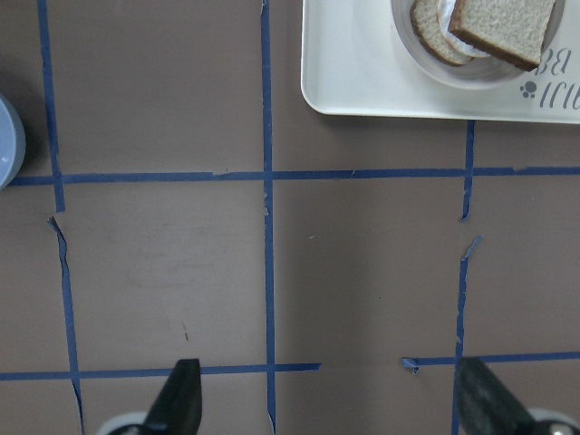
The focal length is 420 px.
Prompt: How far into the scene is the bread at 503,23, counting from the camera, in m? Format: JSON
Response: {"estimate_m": 0.431}

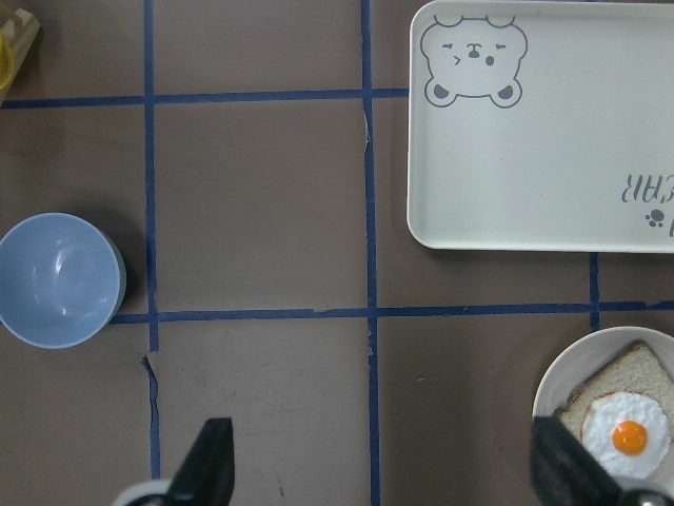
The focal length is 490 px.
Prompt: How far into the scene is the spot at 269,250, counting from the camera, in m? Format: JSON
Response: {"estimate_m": 0.533}

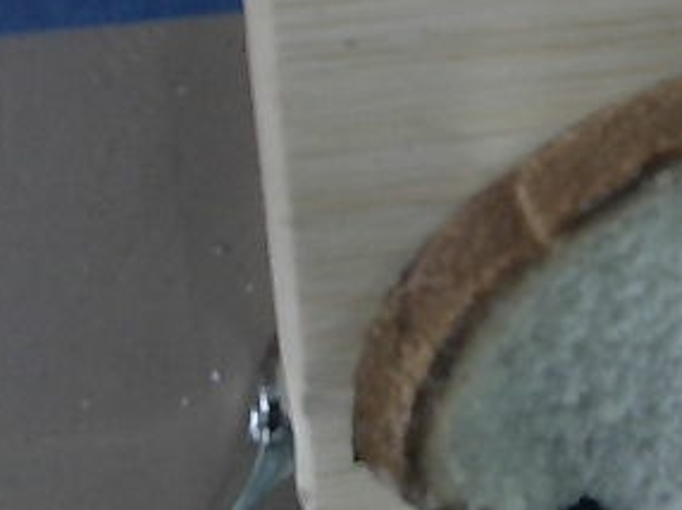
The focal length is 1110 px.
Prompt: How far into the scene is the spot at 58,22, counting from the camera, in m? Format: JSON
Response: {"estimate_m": 0.130}

